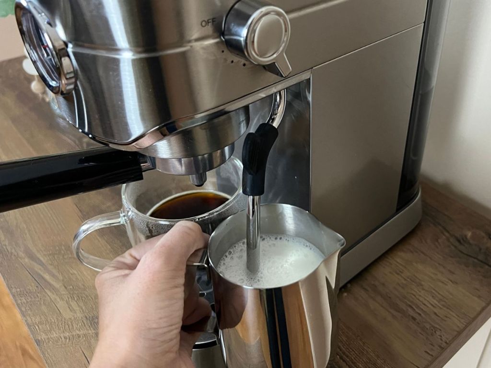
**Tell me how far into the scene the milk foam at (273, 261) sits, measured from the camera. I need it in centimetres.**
49.4 centimetres

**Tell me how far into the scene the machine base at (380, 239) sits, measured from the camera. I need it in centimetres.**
59.7 centimetres

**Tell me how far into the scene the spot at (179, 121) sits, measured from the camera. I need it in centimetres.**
40.5 centimetres

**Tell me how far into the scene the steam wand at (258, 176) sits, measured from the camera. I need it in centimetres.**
44.4 centimetres

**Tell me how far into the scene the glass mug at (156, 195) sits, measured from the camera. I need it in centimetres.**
56.8 centimetres

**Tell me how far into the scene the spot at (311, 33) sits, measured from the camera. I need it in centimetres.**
44.1 centimetres

